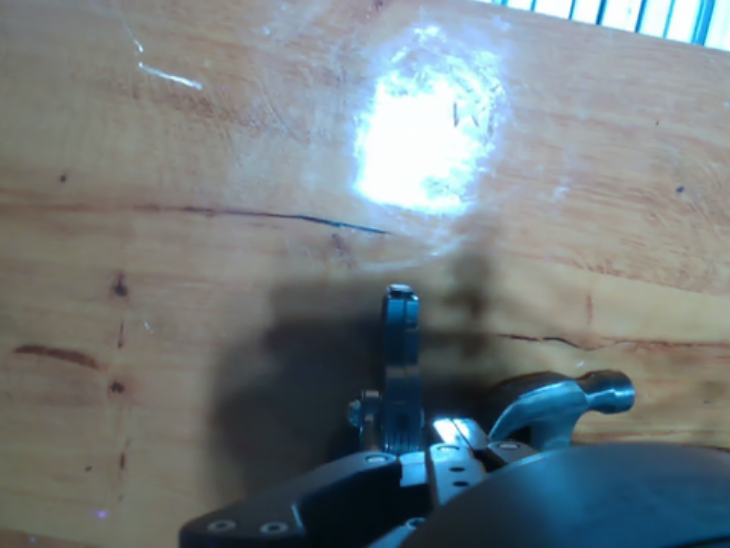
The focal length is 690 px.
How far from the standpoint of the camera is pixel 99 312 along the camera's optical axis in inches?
19.42

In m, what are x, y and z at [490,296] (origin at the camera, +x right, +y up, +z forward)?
(0.089, -0.016, 0.495)

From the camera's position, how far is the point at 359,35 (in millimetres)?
476

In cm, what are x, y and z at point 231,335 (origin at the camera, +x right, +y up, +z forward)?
(-9.7, -4.5, 49.6)

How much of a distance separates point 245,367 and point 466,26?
0.28m

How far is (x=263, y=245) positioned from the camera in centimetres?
49.0

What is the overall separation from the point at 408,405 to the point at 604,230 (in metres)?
0.19

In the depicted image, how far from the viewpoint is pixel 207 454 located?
50.5cm

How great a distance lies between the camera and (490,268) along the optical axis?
49.3 centimetres

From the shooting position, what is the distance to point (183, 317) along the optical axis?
0.49m

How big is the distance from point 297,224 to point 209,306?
8.8cm

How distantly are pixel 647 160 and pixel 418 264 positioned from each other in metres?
0.17

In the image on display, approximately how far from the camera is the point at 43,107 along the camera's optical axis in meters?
0.48

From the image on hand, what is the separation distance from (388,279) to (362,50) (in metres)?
0.16

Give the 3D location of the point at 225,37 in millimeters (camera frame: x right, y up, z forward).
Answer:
(-97, 164, 475)

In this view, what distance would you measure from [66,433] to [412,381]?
267 millimetres

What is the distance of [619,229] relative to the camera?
1.609ft

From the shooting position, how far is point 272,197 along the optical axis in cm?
48.6
